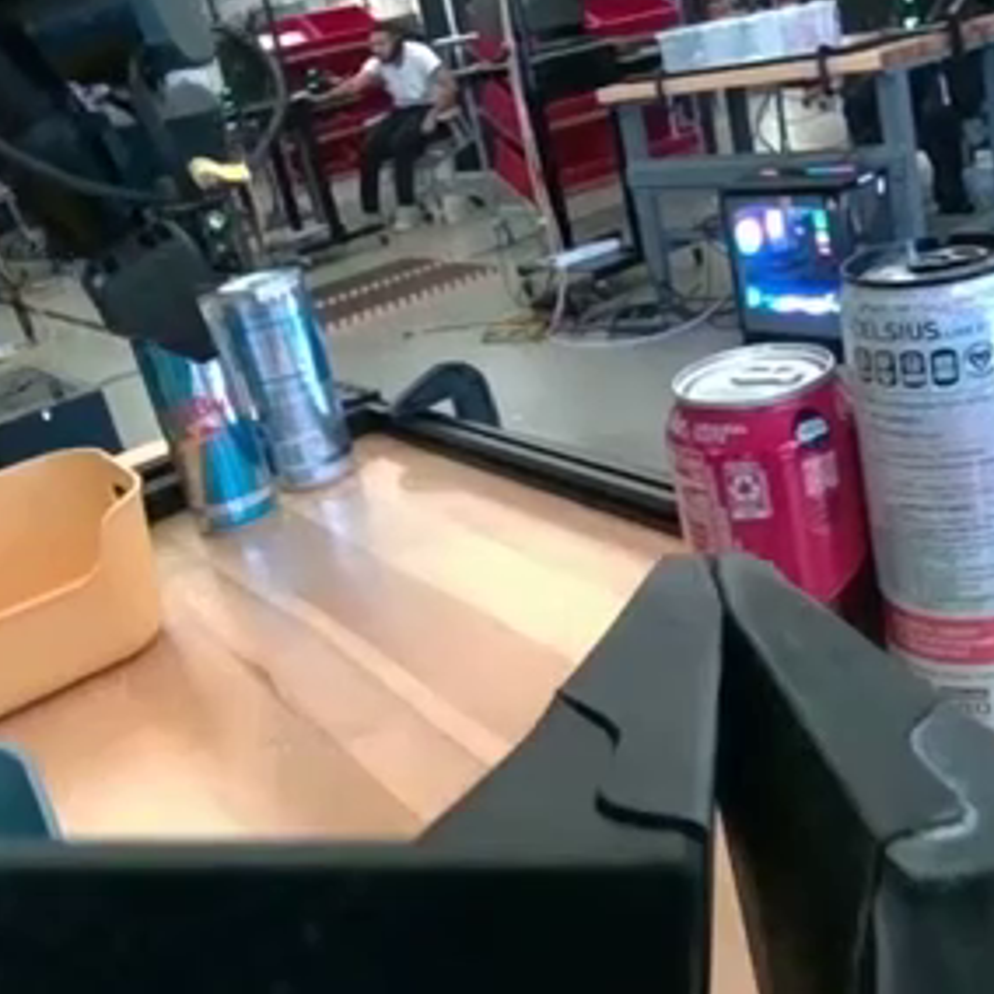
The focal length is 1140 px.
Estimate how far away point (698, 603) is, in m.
0.09
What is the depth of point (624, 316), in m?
4.31
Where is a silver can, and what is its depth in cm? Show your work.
Location: (260, 313)
Edge pixels: (245, 278), (332, 480)
Size in the image = √((332 − 245)² + (480 − 278)²) = 220 px
True size ≈ 13.9 cm
Depth = focal length × true size ÷ size in the image = 1140 × 13.9 ÷ 220 = 72.0 cm
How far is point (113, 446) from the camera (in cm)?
245.5
